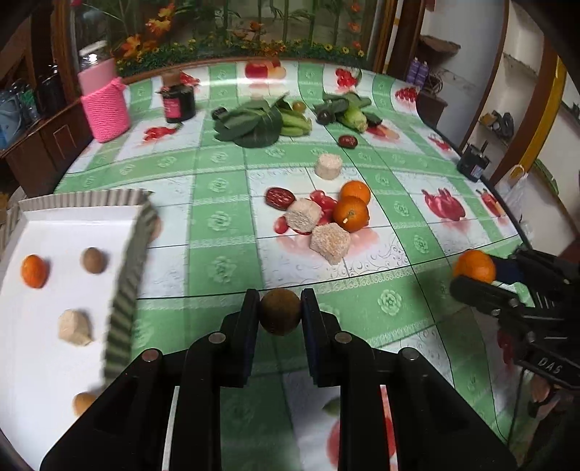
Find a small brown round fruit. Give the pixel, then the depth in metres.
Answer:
(280, 313), 0.103 metres

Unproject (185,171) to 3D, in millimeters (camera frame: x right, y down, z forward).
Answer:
(-106, -74, 229)

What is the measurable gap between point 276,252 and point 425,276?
14.0 centimetres

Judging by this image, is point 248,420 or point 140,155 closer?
point 248,420

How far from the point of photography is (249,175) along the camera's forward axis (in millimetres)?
231

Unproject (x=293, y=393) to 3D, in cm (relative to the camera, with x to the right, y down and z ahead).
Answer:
(0.8, 9.6, 11.4)

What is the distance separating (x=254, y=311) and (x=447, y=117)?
1868 mm

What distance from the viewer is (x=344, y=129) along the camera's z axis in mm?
332

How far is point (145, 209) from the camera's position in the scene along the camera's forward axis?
0.153 m

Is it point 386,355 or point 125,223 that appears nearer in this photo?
point 386,355

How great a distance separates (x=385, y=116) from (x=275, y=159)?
349 mm

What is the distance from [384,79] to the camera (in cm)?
40.8

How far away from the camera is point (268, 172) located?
0.236 m

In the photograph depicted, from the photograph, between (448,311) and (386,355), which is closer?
(386,355)

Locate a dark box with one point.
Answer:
(473, 165)

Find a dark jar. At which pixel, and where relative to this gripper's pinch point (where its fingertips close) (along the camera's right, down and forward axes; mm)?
[178,100], offset (-159, -251, 147)

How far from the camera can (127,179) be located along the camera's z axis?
218 mm

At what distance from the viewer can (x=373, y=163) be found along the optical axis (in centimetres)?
27.3

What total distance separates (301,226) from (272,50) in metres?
1.169

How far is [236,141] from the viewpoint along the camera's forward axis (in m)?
0.267

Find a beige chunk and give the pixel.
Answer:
(74, 328)

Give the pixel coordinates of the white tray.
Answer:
(54,362)

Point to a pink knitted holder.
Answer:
(105,112)
